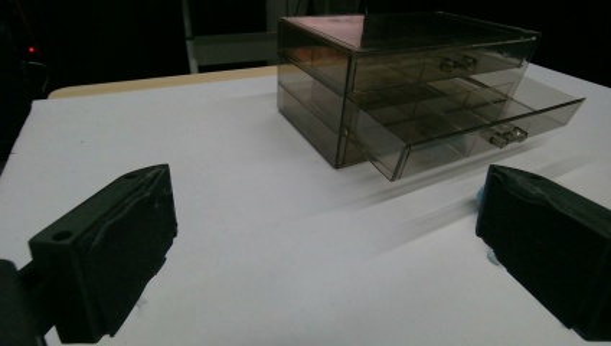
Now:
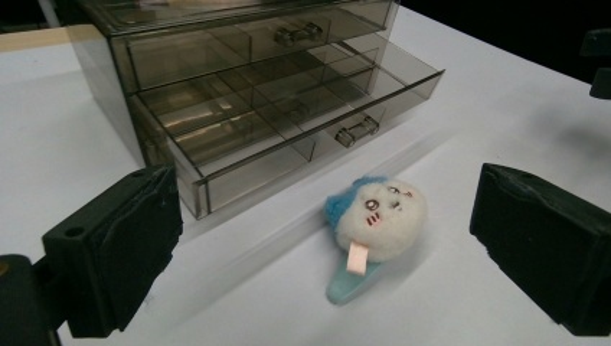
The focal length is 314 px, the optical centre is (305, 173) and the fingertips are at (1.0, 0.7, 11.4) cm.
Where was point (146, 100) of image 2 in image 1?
[354, 99]
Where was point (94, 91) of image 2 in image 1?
[281, 106]
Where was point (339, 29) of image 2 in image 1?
[486, 63]
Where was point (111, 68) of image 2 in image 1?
[339, 76]
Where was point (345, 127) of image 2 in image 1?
[498, 132]
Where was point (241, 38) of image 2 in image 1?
[419, 63]
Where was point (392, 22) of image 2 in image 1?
[527, 62]
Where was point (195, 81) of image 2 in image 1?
[381, 92]
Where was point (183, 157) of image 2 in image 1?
[391, 133]
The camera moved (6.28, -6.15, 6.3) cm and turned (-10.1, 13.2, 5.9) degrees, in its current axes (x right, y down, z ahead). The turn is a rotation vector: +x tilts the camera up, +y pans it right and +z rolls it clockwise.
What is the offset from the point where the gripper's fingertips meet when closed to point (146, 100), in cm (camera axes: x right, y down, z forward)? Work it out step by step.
Match in image 1: (354, 99)
Lens distortion: small
With the camera's turn undone = (354, 99) rotated by (10.1, -13.2, -5.9) degrees = (271, 37)
Parallax in x = 271 − 146 = 125 px
Pixels from centre = 271 − 305 = -34 px
Depth = (focal length × move right − pixels from centre × move ahead) / parallax = (314 × 6.28 − (-34) × 6.3) / 125 = (1971.92 − (-214.2)) / 125 = 2186.12 / 125 = 17.5 cm
Right of the camera = (x − centre x) × depth / focal length = (146 − 305) × 17.5 / 314 = -8.9 cm
Down from the camera = (y − centre y) × depth / focal length = (100 − 173) × 17.5 / 314 = -4.1 cm
From the fingertips = (right, down, depth) − fingertips = (-8.9, -4.1, 17.5) − (1.0, 0.7, 11.4) = (-9.9, -4.8, 6.1) cm
Would closing now pinch that exact spot? no
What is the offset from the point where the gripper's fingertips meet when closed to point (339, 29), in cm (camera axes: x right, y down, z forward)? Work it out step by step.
Match in image 1: (486, 63)
Lens distortion: small
With the camera's turn undone = (486, 63) rotated by (10.1, -13.2, -5.9) degrees = (396, -4)
Parallax in x = 396 − 339 = 57 px
Pixels from centre = 396 − 305 = 91 px
Depth = (focal length × move right − pixels from centre × move ahead) / parallax = (314 × 6.28 − 91 × 6.3) / 57 = (1971.92 − 573.3) / 57 = 1398.62 / 57 = 24.5 cm
Right of the camera = (x − centre x) × depth / focal length = (339 − 305) × 24.5 / 314 = 2.7 cm
Down from the camera = (y − centre y) × depth / focal length = (29 − 173) × 24.5 / 314 = -11.2 cm
From the fingertips = (right, down, depth) − fingertips = (2.7, -11.2, 24.5) − (1.0, 0.7, 11.4) = (1.7, -11.9, 13.1) cm
Would closing now pinch that exact spot? no
